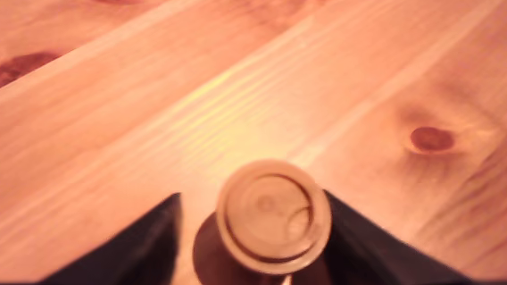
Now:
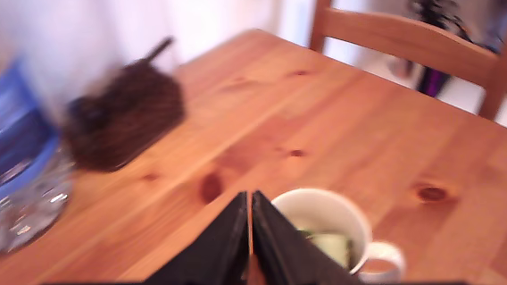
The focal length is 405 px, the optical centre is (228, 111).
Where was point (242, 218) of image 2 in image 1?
on the gripper
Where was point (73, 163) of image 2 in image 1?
out of view
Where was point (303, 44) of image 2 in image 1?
out of view
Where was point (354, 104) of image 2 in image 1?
out of view
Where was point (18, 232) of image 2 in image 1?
out of view
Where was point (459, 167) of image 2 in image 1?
out of view
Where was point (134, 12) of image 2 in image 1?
out of view
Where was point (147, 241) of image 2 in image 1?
out of view
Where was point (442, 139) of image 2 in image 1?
out of view
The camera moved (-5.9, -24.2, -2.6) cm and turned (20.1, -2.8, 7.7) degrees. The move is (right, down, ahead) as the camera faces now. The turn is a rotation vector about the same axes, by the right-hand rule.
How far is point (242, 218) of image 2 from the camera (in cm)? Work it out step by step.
Match in image 1: it moves with the camera, so can't triangulate
Estimated depth ≈ 11.2 cm
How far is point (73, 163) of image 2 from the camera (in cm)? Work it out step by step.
Match in image 1: out of view, so can't triangulate
Estimated depth ≈ 48.2 cm
